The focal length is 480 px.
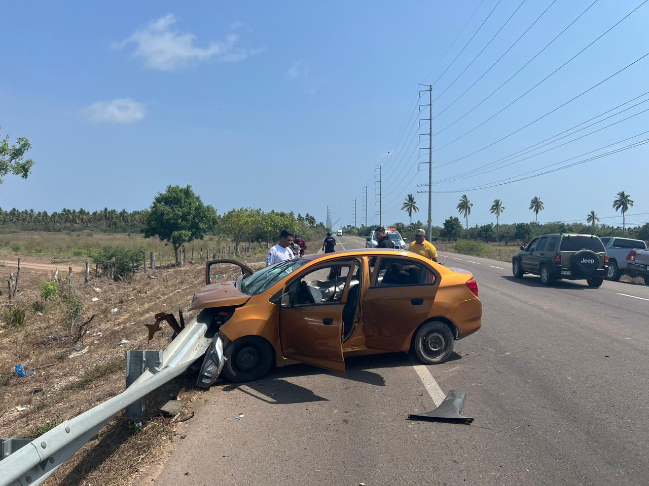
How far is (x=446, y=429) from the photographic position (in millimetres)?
4566

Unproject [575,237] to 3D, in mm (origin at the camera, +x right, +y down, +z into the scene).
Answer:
(8538, -198, 16172)

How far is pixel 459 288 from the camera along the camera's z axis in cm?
688

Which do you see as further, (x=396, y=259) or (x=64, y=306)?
(x=64, y=306)

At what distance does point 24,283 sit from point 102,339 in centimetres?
1118

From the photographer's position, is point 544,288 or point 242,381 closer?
point 242,381

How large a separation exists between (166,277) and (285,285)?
17.7 metres

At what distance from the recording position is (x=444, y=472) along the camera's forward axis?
12.3 feet

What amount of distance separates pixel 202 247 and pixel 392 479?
51.8 metres

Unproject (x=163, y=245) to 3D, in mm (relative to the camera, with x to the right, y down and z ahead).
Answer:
(-19597, 338, 57750)

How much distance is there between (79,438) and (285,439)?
5.86ft

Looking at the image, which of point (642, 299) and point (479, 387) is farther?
point (642, 299)

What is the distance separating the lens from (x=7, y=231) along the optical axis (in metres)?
76.7

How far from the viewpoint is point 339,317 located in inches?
225

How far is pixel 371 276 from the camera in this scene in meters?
6.43

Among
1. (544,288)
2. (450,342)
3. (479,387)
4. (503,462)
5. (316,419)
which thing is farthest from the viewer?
(544,288)

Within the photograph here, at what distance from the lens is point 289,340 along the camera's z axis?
589 cm

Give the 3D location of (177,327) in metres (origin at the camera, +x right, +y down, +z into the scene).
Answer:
(-1.97, 1.14, 6.38)

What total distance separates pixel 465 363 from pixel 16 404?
6219 millimetres

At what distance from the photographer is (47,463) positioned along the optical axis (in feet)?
10.0

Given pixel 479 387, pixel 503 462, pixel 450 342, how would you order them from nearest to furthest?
pixel 503 462, pixel 479 387, pixel 450 342

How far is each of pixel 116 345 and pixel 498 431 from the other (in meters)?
7.21

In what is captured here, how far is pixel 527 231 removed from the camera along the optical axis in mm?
76938
